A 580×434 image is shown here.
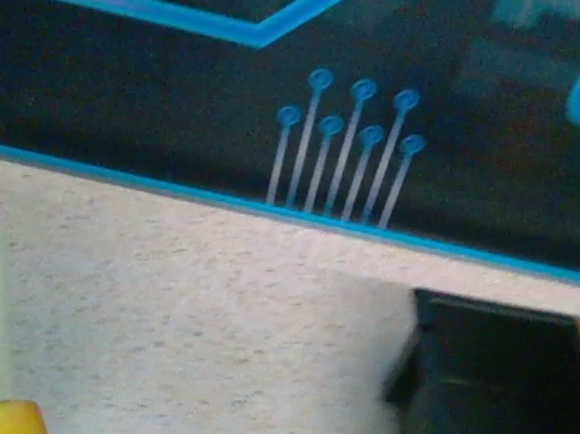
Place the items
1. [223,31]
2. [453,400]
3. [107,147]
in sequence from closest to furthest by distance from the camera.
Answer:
[453,400] < [223,31] < [107,147]

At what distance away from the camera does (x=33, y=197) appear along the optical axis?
0.48 m

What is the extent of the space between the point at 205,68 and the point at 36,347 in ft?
0.82

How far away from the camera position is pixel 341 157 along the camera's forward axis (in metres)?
0.52

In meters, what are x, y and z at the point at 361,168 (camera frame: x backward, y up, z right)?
(-0.525, 0.044, 0.065)

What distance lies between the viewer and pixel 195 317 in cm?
42.0

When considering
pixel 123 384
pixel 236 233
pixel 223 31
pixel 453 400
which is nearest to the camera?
pixel 123 384

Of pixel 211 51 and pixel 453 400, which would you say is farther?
pixel 211 51

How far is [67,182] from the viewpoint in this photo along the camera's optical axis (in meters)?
0.51

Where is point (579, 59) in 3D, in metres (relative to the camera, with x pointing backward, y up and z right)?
(-0.447, 0.125, 0.230)

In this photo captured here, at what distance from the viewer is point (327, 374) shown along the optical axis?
403 millimetres

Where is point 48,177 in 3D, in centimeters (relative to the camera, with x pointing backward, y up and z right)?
(-50.5, 3.4, -20.7)

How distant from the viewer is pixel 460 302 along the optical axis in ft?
1.22

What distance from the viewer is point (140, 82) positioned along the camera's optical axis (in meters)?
0.50

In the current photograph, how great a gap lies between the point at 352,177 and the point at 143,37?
21.4 centimetres

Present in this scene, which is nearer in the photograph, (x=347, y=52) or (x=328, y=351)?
(x=328, y=351)

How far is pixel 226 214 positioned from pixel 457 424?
259 millimetres

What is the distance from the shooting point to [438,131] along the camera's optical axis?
1.628 ft

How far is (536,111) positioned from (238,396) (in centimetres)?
33.2

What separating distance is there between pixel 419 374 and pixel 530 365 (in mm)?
99

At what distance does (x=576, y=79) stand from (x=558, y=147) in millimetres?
64

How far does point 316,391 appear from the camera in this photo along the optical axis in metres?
0.39

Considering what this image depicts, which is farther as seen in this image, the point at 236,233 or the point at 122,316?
the point at 236,233
